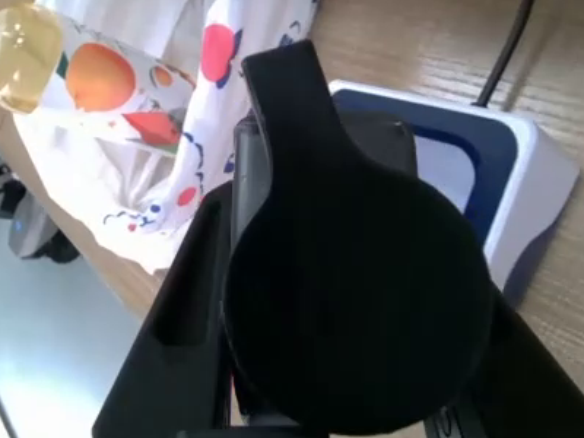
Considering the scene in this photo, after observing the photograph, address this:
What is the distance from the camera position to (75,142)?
38.8 cm

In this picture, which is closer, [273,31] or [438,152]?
[438,152]

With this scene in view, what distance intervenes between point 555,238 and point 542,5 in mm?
112

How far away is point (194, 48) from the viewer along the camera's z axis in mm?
380

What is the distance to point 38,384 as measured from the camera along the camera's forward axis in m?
1.994

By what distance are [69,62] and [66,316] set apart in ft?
6.358

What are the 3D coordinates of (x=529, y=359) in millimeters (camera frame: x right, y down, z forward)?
(40, 24, 81)

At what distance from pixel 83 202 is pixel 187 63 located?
13.7cm

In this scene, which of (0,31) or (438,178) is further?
(0,31)

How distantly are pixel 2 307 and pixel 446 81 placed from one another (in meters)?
2.717

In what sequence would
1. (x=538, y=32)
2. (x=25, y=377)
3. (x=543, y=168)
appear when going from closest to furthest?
(x=543, y=168)
(x=538, y=32)
(x=25, y=377)

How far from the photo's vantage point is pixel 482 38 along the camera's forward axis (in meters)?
0.243

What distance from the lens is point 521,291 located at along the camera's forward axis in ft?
0.680

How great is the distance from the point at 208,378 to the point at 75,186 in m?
0.329

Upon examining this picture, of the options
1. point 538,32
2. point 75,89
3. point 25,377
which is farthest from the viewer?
point 25,377

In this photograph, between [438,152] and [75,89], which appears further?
[75,89]

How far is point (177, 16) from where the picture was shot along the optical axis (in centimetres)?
38.8

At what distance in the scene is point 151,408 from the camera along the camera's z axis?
0.072 m

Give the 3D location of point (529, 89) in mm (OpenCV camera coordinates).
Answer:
(109, -60, 225)

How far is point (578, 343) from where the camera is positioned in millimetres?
194

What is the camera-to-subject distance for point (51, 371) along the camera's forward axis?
194.6 centimetres

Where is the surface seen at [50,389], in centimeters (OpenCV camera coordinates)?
(-101.0, 71.1, 192.8)

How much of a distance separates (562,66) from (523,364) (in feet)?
0.607
